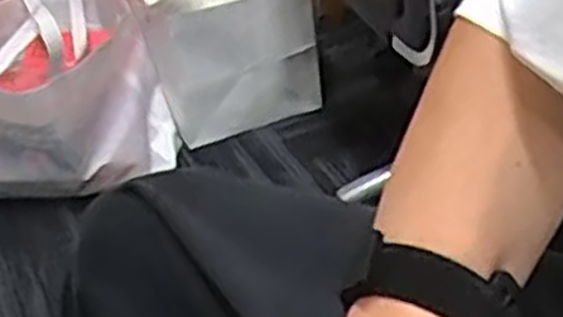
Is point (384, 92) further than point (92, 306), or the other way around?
point (384, 92)

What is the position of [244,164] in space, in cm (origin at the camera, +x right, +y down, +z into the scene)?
(-6.3, 1.0, 155.7)

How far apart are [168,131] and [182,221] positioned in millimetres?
1063

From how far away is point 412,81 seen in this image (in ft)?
5.637

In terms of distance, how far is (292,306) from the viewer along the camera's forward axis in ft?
1.489

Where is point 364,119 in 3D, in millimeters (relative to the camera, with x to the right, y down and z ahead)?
(146, -69, 1619)

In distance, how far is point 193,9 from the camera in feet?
4.737

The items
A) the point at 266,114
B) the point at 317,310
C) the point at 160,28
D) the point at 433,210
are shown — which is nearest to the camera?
the point at 433,210

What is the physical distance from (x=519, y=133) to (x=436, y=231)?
0.166ft

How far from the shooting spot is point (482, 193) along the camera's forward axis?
0.346 meters

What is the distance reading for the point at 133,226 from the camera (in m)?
0.489

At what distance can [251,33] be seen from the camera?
150.4 cm

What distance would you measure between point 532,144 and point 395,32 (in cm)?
62.9

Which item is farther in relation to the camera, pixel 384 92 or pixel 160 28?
pixel 384 92

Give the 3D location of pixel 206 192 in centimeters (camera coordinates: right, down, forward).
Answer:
(-4.2, 1.9, 51.1)

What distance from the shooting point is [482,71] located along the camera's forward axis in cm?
36.6

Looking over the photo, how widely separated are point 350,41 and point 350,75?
3.61 inches

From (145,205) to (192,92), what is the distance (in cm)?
104.0

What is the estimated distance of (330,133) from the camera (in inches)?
63.90

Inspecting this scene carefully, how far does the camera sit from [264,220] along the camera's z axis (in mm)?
500

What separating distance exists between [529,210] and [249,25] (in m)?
1.177

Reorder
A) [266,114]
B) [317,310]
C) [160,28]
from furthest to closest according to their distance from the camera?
[266,114]
[160,28]
[317,310]

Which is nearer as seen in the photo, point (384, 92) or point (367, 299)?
point (367, 299)
